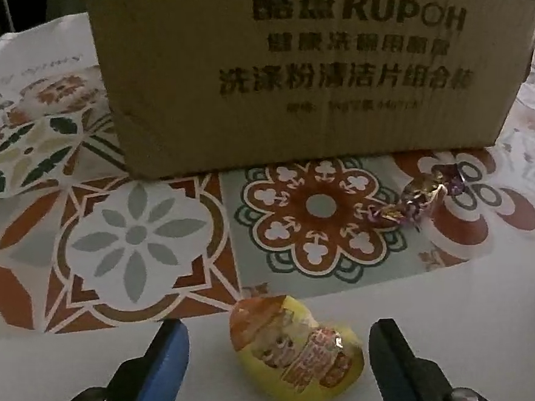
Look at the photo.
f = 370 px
Check which of the cardboard box at (274, 13) and the yellow snack at (301, 361) is farther from the camera.
=> the cardboard box
With the gripper opened to 20mm, will the yellow snack at (301, 361) fit between the fingers?
=> no
How far is the cardboard box at (274, 13) from the yellow snack at (301, 361)? (in millimeters) No need to be exact.
=> approx. 131mm
